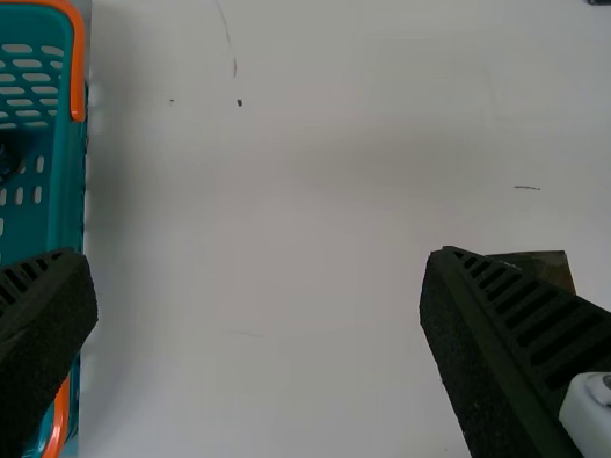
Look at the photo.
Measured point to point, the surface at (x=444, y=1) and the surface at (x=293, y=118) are 20.2 centimetres apart.
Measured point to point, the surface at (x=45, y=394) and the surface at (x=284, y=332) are 25.6 centimetres apart.
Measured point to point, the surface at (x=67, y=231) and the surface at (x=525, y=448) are 30.1 centimetres apart.
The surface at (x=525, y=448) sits 6.7 centimetres from the camera.
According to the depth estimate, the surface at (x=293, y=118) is 39.0 centimetres from the camera.
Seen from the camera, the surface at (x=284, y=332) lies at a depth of 33.9 centimetres.
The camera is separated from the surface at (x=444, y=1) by 44.2 centimetres.
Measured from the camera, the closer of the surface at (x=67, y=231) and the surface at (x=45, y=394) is the surface at (x=45, y=394).
